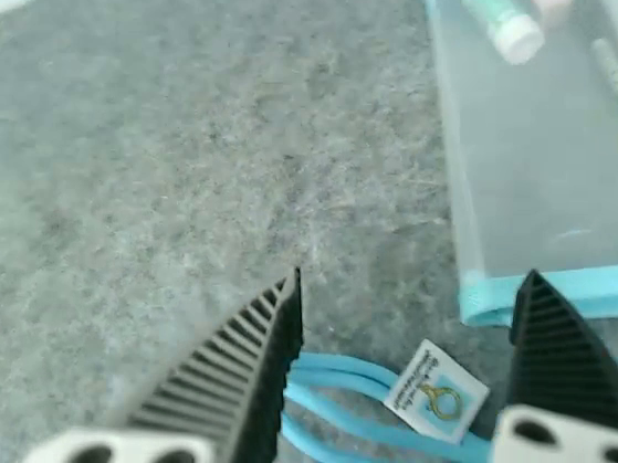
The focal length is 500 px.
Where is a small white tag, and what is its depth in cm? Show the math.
Position in the image: (436, 396)
Opposite edges: (415, 430), (458, 365)
Span in pixels = √((458 − 415)² + (430 − 365)²) = 78 px
Real span ≈ 2.6 cm
Distance = focal length × real span / span in pixels = 500 × 2.6 / 78 = 16.7 cm
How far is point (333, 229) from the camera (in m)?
0.207
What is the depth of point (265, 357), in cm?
9.5
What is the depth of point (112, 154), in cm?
25.3
